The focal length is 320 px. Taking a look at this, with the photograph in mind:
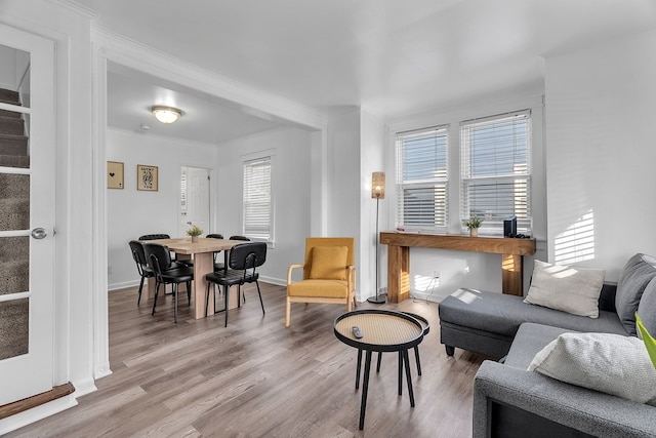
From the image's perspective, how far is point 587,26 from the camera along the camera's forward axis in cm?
246

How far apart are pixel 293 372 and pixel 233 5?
2.67 m

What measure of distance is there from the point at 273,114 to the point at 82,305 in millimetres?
2711

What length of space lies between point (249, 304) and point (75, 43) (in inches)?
125

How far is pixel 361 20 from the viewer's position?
2.36 metres

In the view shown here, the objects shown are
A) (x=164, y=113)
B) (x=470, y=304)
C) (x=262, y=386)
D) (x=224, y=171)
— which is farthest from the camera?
(x=224, y=171)

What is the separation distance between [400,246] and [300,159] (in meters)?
2.14

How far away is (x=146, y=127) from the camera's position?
504 cm

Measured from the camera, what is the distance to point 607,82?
105 inches

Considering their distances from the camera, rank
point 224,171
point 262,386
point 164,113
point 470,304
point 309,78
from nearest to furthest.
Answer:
point 262,386, point 470,304, point 309,78, point 164,113, point 224,171

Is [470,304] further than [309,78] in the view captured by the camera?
No

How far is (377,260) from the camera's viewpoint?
4594mm

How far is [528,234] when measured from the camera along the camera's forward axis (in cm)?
369

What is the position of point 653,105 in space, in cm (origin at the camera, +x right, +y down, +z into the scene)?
(255, -89, 251)

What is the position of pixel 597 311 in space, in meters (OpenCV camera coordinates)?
(1.97, 0.67, 2.34)

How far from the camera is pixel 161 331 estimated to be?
323 cm

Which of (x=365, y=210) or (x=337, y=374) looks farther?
(x=365, y=210)

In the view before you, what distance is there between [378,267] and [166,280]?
2.73m

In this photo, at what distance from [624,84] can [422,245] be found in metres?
2.37

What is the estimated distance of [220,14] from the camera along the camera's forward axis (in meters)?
2.30

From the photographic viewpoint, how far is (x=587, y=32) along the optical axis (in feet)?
8.34

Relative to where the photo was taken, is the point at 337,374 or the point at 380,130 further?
the point at 380,130

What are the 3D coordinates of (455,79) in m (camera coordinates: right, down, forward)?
(1.35, -1.48, 3.39)
